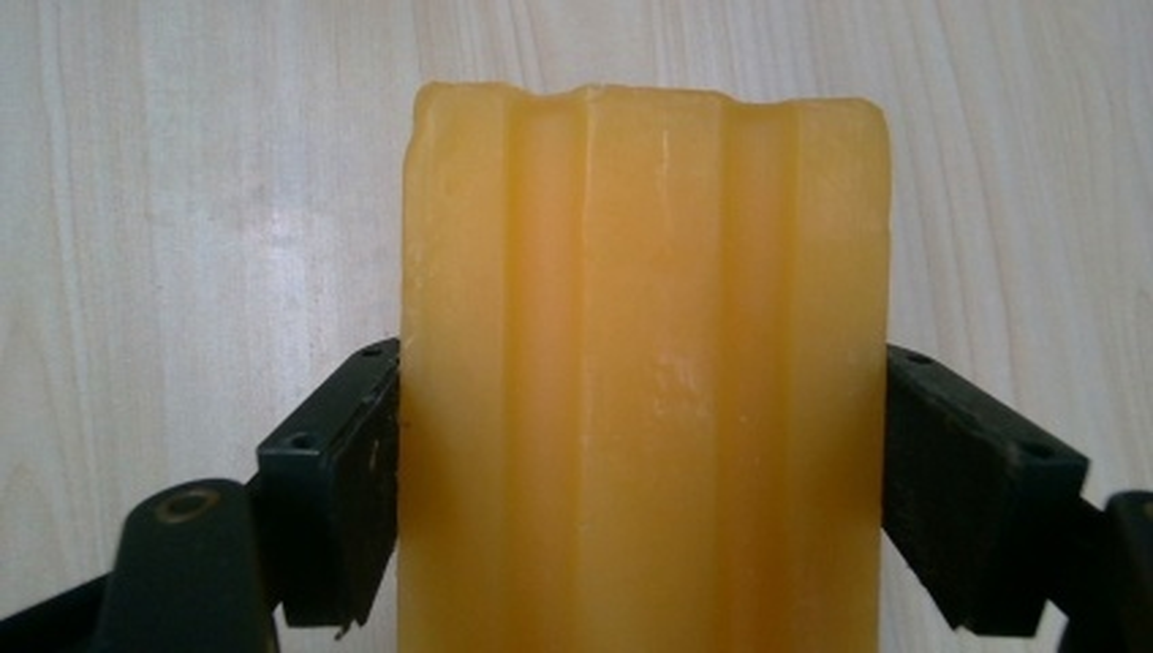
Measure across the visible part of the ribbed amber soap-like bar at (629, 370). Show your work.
Actual size ≈ 6.6 cm
Edges: (404, 368), (883, 374)
Apparent size = √((883 - 404)² + (374 - 368)²) = 479 px
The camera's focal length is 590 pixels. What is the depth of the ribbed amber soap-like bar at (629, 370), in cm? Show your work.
Distance from the camera = focal length × actual size / apparent size = 590 × 6.6 / 479 = 8.1 cm
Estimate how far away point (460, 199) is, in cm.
8.1
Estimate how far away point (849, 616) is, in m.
0.079
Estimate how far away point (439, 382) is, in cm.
8.1
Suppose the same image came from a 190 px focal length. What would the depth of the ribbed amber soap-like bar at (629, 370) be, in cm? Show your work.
Distance from the camera = focal length × actual size / apparent size = 190 × 6.6 / 479 = 2.6 cm
